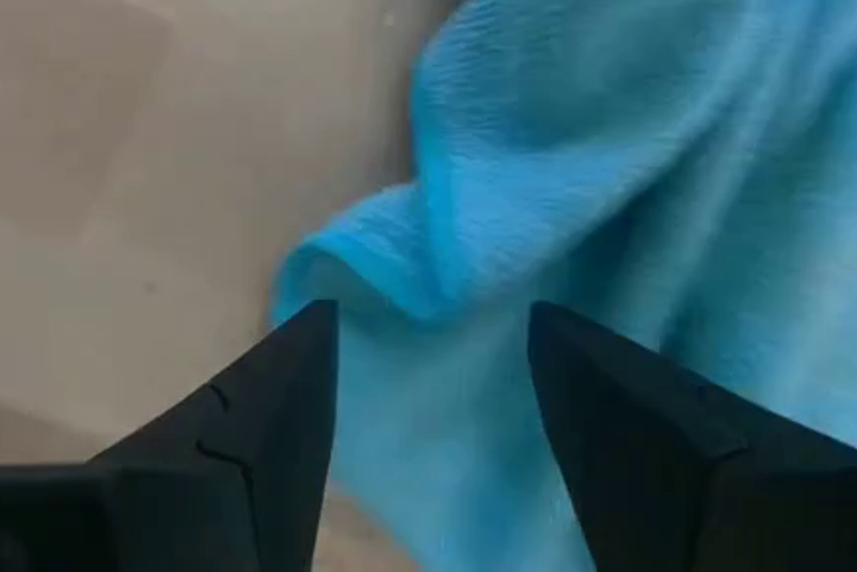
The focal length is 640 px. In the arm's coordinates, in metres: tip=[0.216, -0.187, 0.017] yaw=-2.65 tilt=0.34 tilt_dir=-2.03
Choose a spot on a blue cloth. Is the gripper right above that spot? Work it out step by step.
Blue cloth: pixel (648, 163)
Spot straight below the gripper: (438, 316)
Gap right in the picture ~ 0.035 m
Gap up in the picture ~ 0.028 m
Picture right, in the arm's axes = (cos(yaw), sin(yaw)) = (cos(-2.65), sin(-2.65)) = (-0.882, -0.472)
Picture up, in the arm's axes = (-sin(yaw), cos(yaw)) = (0.472, -0.882)
Move = gap right * picture right + gap up * picture up = 0.035 * (-0.882, -0.472) + 0.028 * (0.472, -0.882) = (-0.018, -0.041) m
Target = tip + move = (0.216, -0.187) + (-0.018, -0.041) = (0.198, -0.228) m
Distance to move = sqrt((-0.018)**2 + (-0.041)**2) = 0.045 m
Lined up (within 0.02 m)? 0.045 >= 0.02, so no
